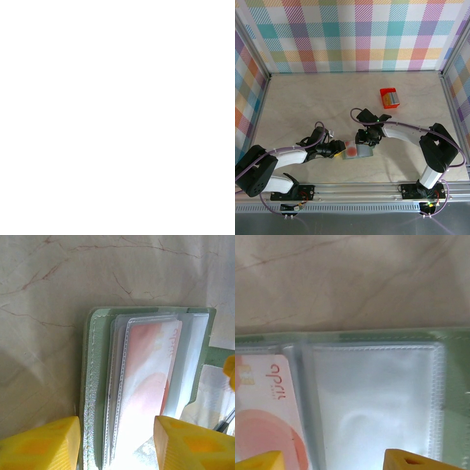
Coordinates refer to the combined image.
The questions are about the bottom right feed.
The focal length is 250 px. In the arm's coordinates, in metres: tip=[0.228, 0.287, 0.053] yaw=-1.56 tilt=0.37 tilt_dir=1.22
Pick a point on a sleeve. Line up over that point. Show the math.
Sleeve: pixel (377, 419)
Going straight down, the gripper lands at: (355, 419)
Gap right in the picture: about 0.010 m
Gap up in the picture: about 0.001 m
Picture right, in the arm's axes = (cos(yaw), sin(yaw)) = (cos(-1.56), sin(-1.56)) = (0.011, -1.000)
Picture up, in the arm's axes = (-sin(yaw), cos(yaw)) = (1.000, 0.011)
Move = gap right * picture right + gap up * picture up = 0.010 * (0.011, -1.000) + 0.001 * (1.000, 0.011) = (0.001, -0.010) m
Target = tip + move = (0.228, 0.287) + (0.001, -0.010) = (0.229, 0.277) m
Length of the move = sqrt(0.001^2 + (-0.010)^2) = 0.010 m
Lined up before moving (within 0.02 m)? 0.010 < 0.02, so yes
